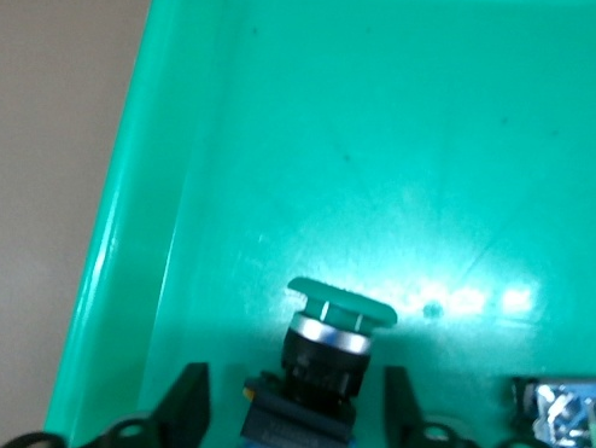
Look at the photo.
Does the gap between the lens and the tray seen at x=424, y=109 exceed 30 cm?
no
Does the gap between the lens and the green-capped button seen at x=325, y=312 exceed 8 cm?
yes
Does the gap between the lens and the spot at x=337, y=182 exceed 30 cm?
no
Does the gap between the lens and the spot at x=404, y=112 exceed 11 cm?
yes
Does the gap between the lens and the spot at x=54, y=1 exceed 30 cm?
no
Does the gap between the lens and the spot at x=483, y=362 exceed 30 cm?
no
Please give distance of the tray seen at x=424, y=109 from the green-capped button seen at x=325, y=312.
about 9.7 cm
